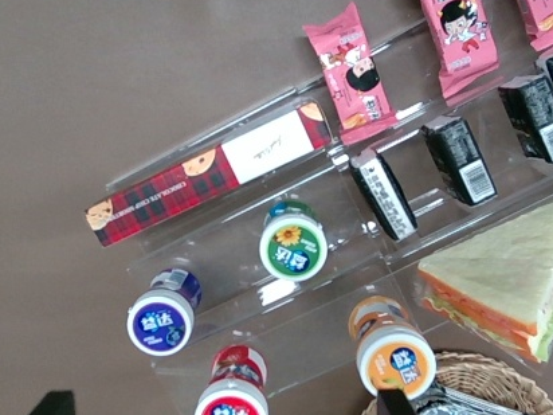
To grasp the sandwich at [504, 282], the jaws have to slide right.
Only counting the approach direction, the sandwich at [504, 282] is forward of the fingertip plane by 21.1 cm.
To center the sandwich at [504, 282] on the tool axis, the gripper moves 17.9 cm right and 2.0 cm down.
